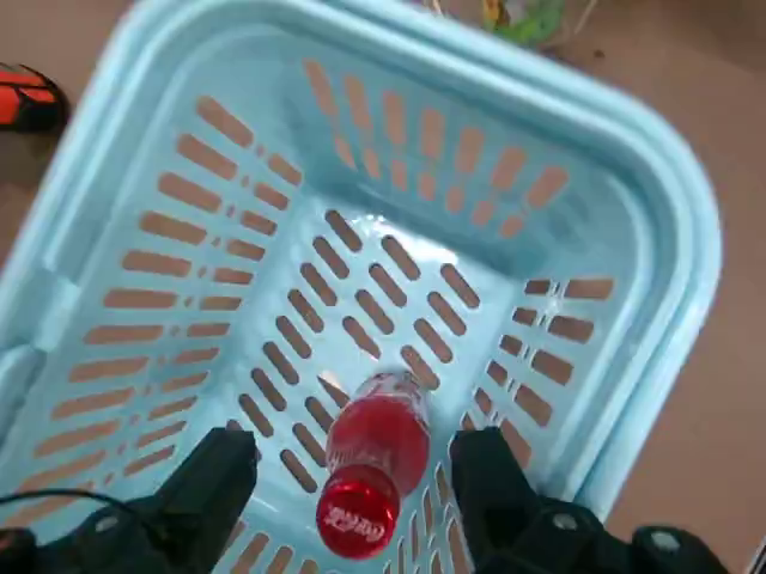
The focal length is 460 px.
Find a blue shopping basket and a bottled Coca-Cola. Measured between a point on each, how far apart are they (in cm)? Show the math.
Blue shopping basket: at (599, 203), depth ~ 18.2 cm
Bottled Coca-Cola: at (375, 445), depth ~ 19.3 cm
Gap across the image ~ 13.3 cm
Depth gap = 19.3 - 18.2 = 1.1 cm
Distance = sqrt(gap across the image**2 + depth gap**2) = sqrt(13.3**2 + 1.1**2) = 13.3 cm
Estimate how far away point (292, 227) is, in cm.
34.0
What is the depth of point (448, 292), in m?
0.333
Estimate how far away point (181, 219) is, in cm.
22.5
